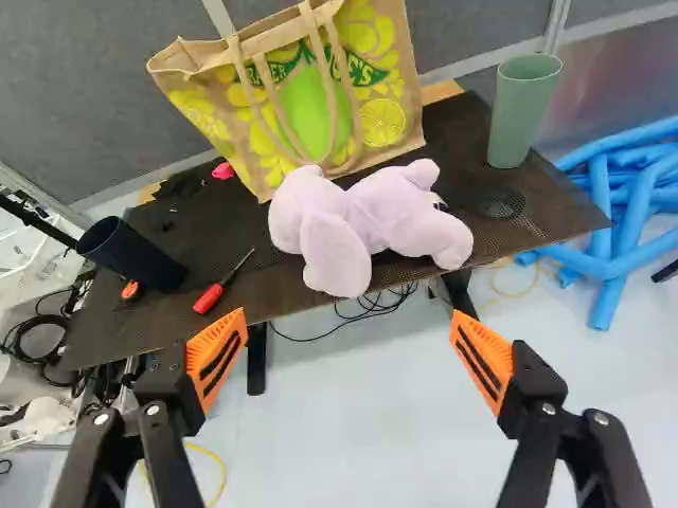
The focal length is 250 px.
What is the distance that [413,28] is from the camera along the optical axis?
657mm

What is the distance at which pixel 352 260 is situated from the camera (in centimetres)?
35.4

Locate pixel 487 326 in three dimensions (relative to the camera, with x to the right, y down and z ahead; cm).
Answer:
(53.7, 24.5, 97.9)

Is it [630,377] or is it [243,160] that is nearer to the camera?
[243,160]

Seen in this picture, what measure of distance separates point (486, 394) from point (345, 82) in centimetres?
55.3

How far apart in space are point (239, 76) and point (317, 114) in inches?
6.21

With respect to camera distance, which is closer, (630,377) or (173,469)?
(173,469)

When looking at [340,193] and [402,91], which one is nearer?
[340,193]

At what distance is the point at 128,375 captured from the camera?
2.444ft

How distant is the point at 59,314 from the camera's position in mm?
817

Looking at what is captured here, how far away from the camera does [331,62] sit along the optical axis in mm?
479

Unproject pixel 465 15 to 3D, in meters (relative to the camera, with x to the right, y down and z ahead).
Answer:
(0.306, -0.652, 0.650)

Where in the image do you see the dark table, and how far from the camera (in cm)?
(503,238), 42.3 cm

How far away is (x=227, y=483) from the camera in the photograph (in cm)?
91.0

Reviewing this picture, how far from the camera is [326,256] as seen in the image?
335 millimetres

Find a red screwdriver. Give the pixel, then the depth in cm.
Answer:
(213, 296), 49.6 cm

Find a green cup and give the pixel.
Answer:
(520,111)

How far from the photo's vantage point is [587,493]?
0.290 feet

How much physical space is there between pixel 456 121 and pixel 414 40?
274 millimetres

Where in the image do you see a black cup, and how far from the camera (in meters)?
(128, 254), 0.454 meters

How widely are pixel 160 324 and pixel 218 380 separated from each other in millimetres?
490
